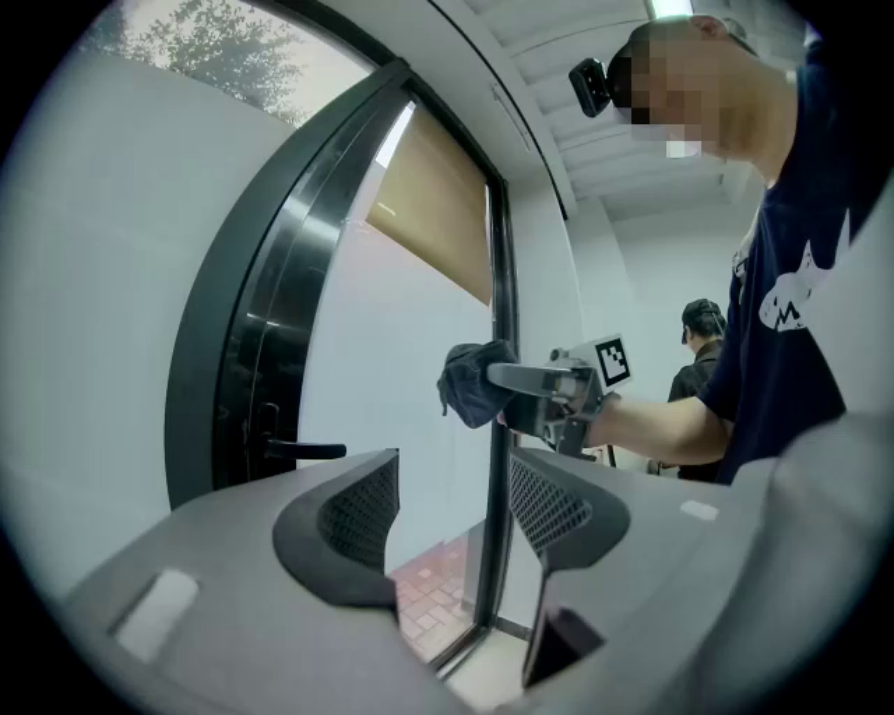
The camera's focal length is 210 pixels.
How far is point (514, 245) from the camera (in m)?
0.937
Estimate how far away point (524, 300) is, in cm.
86.8
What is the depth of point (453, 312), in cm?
62.3
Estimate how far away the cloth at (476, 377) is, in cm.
24.8
